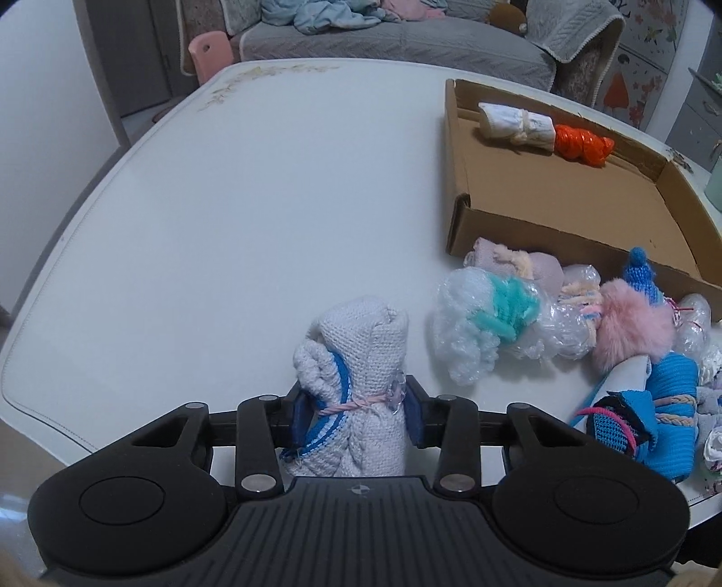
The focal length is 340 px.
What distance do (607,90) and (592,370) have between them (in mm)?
1612

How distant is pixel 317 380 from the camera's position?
5.21 inches

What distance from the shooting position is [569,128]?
288mm

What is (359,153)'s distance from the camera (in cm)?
29.2

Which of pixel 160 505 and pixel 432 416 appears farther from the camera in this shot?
pixel 432 416

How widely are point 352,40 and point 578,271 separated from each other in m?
1.136

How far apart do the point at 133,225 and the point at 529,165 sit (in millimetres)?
378

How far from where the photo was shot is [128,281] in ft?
0.702

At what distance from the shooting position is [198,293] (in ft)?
0.684

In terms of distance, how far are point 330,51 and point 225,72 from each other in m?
0.682

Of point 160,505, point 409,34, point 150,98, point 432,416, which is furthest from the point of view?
point 150,98

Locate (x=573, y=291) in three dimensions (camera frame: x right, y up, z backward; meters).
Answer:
(0.130, 0.009, -0.178)

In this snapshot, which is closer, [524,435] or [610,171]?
[524,435]

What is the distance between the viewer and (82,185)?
90.7 cm

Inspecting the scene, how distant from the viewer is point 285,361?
7.27 inches

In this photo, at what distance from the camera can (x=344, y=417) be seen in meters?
0.128

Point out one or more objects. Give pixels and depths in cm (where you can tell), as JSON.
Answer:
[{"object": "pink tie", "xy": [364, 402]}, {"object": "white table", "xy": [225, 226], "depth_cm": 24.1}]

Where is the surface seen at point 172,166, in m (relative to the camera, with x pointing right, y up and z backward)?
(-0.195, 0.146, -0.292)
